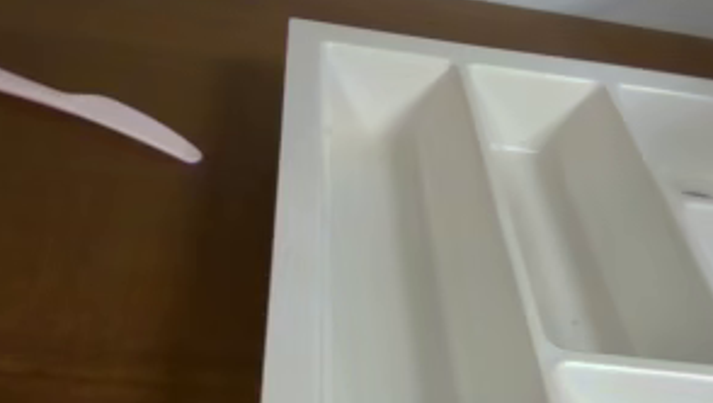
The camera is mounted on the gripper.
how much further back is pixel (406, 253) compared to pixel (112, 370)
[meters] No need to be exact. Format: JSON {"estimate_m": 0.08}
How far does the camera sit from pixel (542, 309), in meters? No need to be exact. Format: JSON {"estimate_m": 0.36}
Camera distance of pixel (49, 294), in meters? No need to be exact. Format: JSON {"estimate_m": 0.31}
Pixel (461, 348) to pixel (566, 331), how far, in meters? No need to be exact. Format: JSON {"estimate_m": 0.06}
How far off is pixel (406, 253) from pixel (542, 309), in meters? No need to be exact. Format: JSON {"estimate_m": 0.07}
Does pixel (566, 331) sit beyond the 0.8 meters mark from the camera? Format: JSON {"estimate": false}
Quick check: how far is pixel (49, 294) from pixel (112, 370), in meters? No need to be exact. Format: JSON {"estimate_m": 0.05}
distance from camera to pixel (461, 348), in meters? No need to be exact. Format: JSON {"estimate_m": 0.32}
